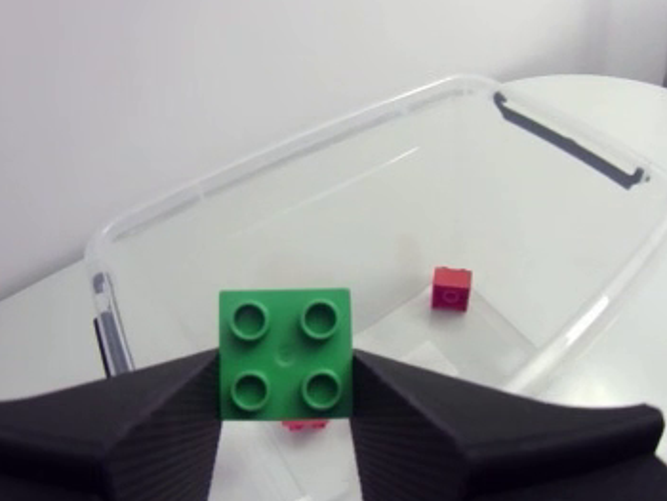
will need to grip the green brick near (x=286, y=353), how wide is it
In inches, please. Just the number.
1.2
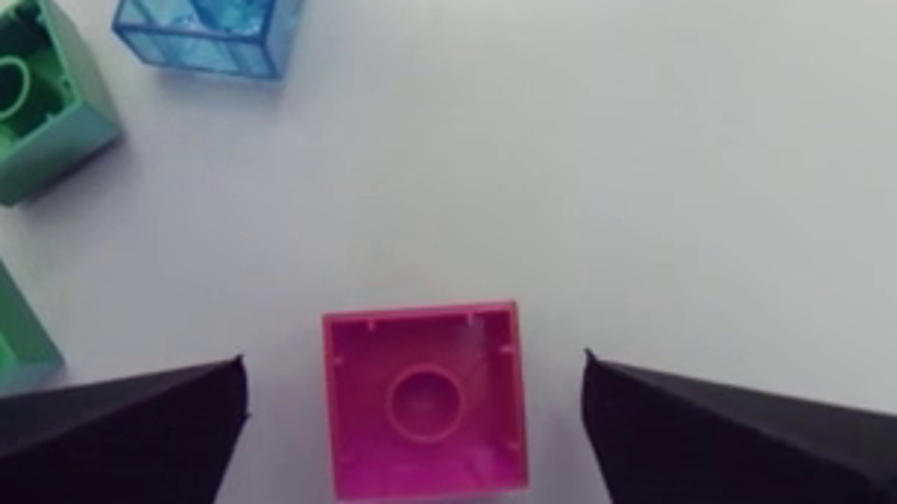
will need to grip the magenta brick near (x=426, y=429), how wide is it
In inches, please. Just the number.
1.2
